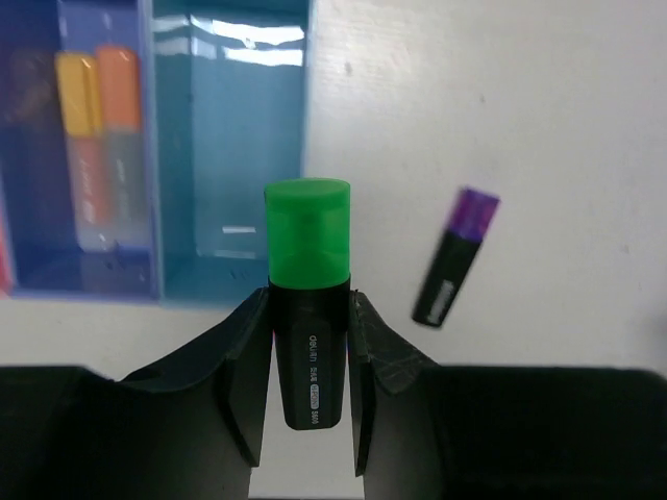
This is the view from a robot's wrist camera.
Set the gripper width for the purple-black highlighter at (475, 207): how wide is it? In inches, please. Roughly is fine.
1 inch
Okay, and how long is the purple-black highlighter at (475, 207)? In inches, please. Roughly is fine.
4 inches
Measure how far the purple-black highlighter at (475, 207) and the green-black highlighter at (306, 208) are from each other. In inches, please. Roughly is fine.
7 inches
